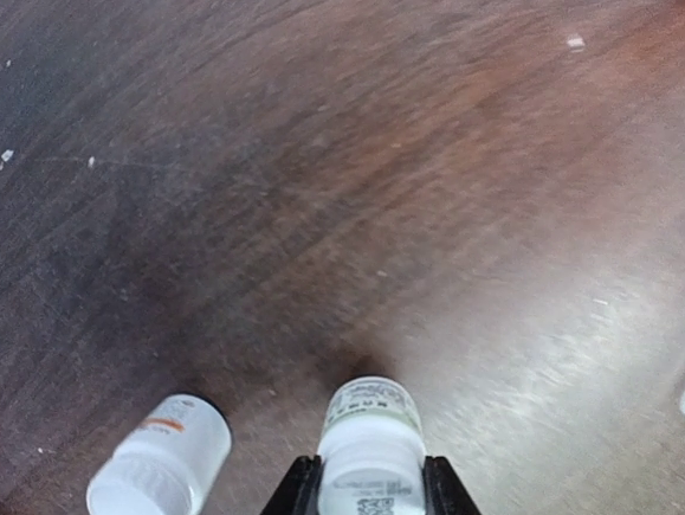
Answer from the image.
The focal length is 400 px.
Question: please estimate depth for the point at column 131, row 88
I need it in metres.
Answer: 0.133

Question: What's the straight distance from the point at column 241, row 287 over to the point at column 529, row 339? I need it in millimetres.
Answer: 108

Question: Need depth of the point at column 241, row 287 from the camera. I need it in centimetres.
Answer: 13.8

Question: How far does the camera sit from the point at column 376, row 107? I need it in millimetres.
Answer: 133

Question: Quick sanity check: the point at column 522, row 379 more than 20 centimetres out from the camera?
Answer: no

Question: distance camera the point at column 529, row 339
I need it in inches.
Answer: 5.4

